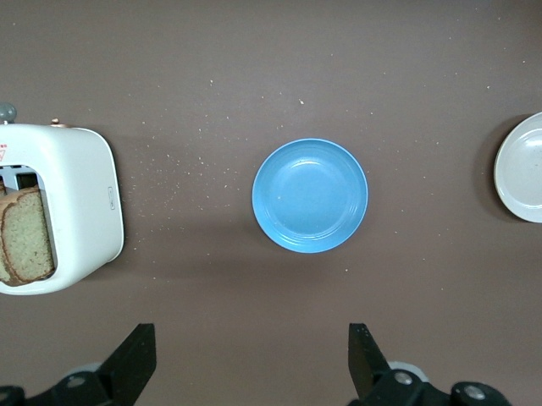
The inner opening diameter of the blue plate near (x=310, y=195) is 0.185 m.
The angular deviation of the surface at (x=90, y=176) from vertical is 0°.
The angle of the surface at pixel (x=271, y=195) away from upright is 83°.
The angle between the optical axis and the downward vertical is 9°.
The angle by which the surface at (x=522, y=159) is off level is 9°.
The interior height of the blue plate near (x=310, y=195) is 0.016 m.
